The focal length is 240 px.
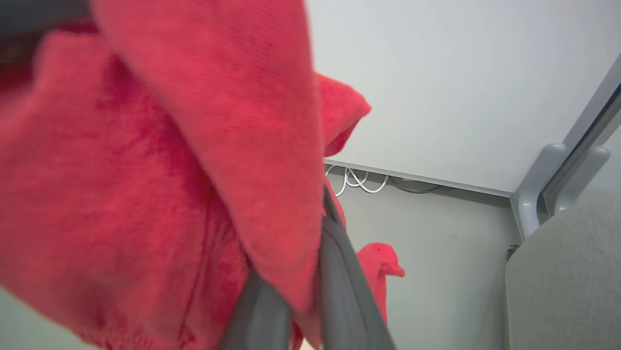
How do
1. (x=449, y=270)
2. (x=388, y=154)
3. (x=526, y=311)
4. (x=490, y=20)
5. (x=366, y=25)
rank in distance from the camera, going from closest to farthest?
(x=526, y=311) < (x=490, y=20) < (x=366, y=25) < (x=449, y=270) < (x=388, y=154)

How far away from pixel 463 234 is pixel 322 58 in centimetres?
57.3

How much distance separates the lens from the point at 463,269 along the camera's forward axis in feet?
1.800

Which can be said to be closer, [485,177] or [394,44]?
[394,44]

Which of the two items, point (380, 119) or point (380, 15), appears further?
point (380, 119)

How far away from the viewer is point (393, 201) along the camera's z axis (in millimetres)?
717

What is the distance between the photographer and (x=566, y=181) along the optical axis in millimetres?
513

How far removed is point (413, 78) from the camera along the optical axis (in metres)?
0.505

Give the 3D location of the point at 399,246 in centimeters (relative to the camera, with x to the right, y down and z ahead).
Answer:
(23.5, 18.4, 60.7)

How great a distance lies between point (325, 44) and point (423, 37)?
20.3cm

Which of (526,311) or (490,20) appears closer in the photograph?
(526,311)

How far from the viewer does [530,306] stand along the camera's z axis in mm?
316

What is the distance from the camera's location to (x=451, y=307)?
491 mm

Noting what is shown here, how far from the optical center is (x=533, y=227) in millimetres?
526

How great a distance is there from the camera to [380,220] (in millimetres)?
671

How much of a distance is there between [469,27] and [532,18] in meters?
0.093

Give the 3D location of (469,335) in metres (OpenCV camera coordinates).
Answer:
(0.321, 0.318, 0.451)

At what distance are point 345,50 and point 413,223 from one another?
480 millimetres

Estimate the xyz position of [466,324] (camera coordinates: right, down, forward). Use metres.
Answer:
(0.323, 0.305, 0.466)

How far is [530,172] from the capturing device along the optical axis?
535mm

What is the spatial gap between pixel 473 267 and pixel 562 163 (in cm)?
30.4

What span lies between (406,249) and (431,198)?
0.203 metres

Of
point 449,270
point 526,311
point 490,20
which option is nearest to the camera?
point 526,311
